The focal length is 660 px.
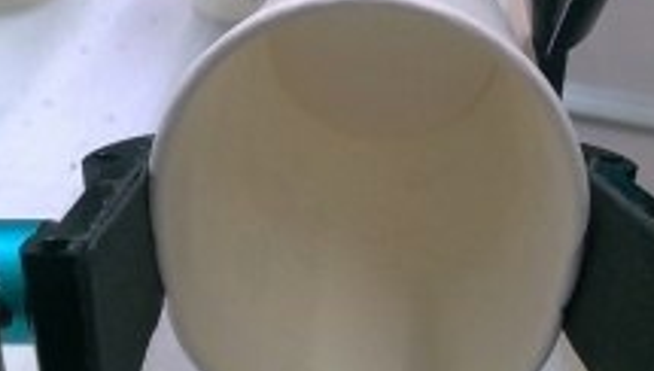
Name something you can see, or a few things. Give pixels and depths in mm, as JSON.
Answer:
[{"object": "cup", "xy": [363, 253], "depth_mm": 133}]

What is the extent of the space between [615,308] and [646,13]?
1.587 m

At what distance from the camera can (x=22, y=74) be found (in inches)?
12.47

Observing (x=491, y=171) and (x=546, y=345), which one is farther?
(x=491, y=171)

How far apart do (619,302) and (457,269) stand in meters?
0.037

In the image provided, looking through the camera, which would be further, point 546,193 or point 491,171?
point 491,171

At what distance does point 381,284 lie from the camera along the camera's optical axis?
0.411 feet

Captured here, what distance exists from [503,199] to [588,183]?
0.024 m

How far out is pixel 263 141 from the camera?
0.140 meters

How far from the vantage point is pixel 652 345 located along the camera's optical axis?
77 mm

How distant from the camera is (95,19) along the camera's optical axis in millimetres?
350

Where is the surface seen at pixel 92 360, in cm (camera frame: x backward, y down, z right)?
(-7.5, 2.0, -2.7)

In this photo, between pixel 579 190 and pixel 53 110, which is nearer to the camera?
pixel 579 190

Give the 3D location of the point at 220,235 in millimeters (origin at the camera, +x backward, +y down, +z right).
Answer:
(-109, 8, -18)

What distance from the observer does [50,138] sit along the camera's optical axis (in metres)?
0.289

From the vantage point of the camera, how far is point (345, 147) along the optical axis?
161 mm

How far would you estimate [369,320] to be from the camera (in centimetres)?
11.8
